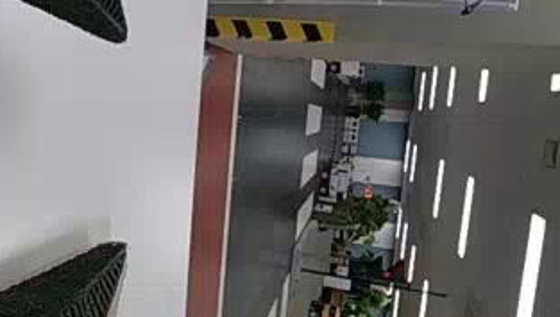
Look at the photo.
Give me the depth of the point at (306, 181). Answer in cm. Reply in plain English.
Measured from the camera, the point at (306, 181) is 740.6 cm away.

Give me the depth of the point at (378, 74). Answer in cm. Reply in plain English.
Measured from the camera, the point at (378, 74) is 1476.5 cm away.

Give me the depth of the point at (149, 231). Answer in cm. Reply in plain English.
Measured from the camera, the point at (149, 231) is 41.8 cm away.

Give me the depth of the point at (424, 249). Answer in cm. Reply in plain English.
Measured from the camera, the point at (424, 249) is 944.3 cm away.

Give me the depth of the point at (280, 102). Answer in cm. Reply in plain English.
Measured from the camera, the point at (280, 102) is 465.3 cm away.

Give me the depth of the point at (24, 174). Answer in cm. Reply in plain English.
Measured from the camera, the point at (24, 174) is 25.7 cm away.

